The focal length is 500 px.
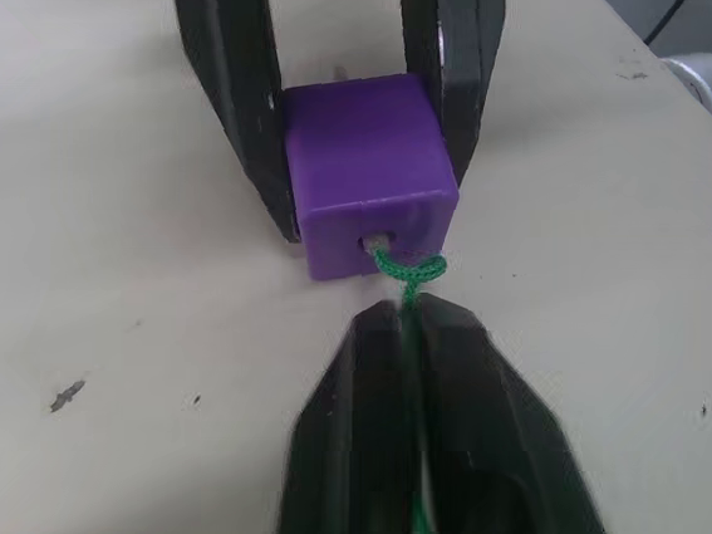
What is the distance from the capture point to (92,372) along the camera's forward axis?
0.332ft

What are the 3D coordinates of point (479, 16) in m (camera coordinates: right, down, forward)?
(0.022, -0.045, 0.089)

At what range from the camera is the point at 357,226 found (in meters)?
0.09

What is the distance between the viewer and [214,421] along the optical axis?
0.10 meters

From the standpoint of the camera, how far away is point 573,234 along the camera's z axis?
4.45 inches

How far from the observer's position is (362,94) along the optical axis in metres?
0.09

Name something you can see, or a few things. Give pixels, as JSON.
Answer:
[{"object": "green lace", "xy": [408, 270]}]

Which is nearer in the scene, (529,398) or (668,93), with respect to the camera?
(529,398)

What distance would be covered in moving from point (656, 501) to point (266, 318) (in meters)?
0.08

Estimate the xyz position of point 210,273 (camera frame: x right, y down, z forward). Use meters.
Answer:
(-0.032, 0.001, 0.110)

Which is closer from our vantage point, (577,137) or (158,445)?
(158,445)

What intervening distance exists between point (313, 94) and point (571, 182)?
2.64 inches

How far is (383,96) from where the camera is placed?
0.309 ft

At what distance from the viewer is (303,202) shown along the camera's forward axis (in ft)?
0.28

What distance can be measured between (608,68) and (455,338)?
4.23 inches

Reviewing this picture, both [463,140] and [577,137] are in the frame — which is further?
[577,137]

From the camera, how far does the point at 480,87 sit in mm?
92
